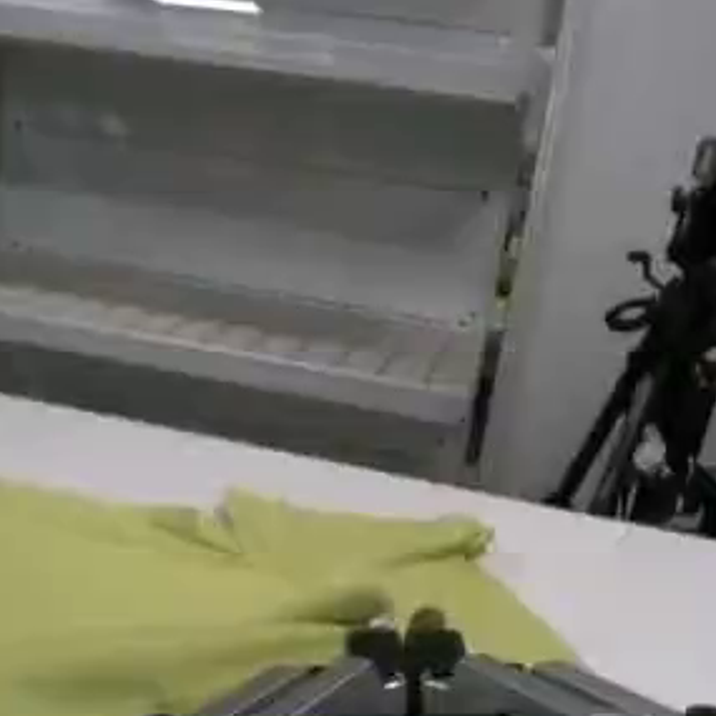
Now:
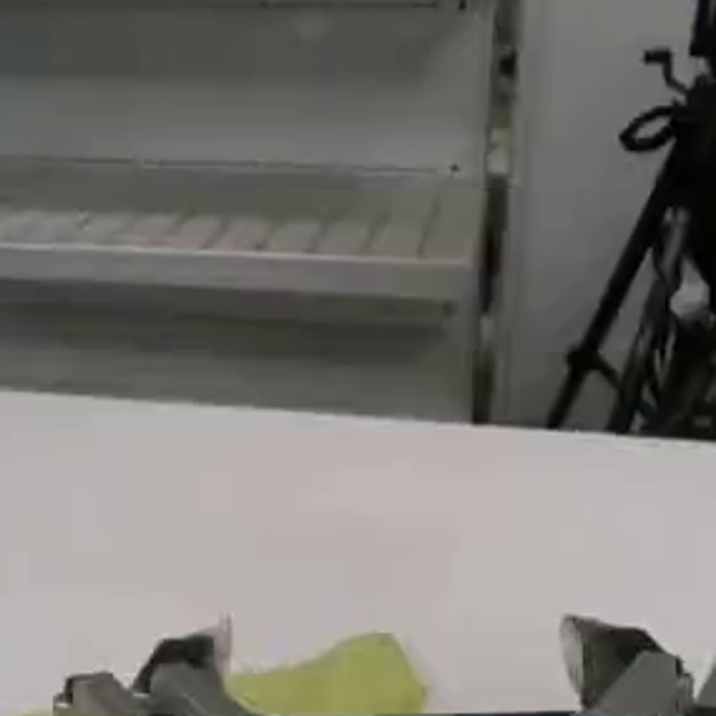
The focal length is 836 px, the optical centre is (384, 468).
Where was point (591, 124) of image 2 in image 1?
[582, 304]
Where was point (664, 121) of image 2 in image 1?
[642, 310]
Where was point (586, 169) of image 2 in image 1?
[577, 341]
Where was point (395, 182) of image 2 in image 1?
[410, 327]
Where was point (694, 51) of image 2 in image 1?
[670, 258]
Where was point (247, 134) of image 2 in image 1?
[289, 269]
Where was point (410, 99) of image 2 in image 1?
[433, 262]
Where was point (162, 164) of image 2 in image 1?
[211, 283]
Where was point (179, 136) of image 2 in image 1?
[231, 263]
